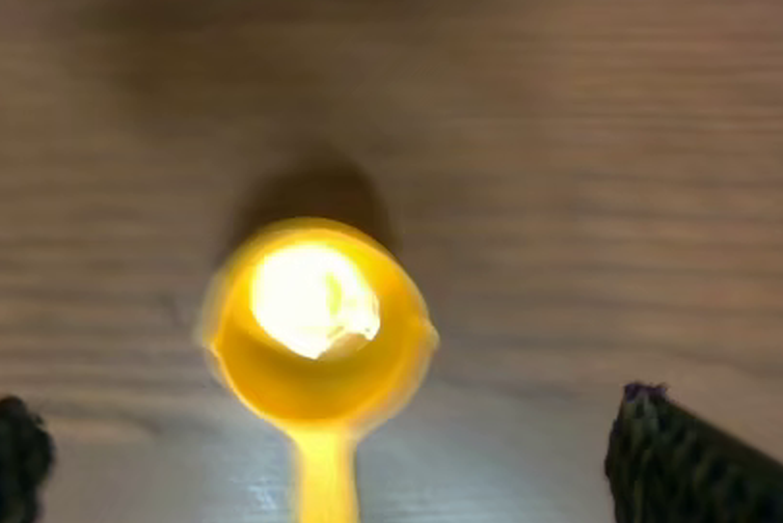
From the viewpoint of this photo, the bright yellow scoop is 8.5 in away.
